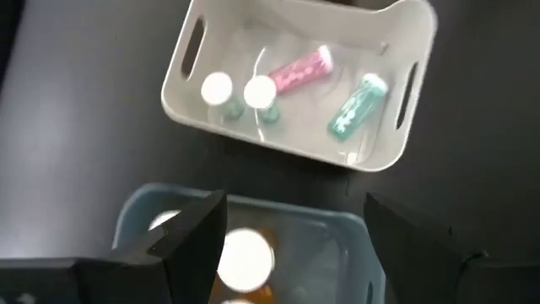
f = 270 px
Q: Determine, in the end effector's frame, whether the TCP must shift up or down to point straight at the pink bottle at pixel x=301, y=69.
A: up
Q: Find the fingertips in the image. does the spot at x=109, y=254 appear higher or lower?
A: lower
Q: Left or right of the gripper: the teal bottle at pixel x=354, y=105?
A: right
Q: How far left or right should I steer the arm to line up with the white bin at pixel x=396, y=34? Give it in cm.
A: 9.9 centimetres to the right
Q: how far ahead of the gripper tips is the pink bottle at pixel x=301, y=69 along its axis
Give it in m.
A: 0.187 metres
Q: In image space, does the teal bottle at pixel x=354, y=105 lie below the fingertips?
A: no
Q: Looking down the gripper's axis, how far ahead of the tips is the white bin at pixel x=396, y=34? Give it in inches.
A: 6.5 inches
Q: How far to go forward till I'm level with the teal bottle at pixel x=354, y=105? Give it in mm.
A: 166 millimetres
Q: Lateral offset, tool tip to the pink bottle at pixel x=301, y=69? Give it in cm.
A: 1.8 centimetres to the right
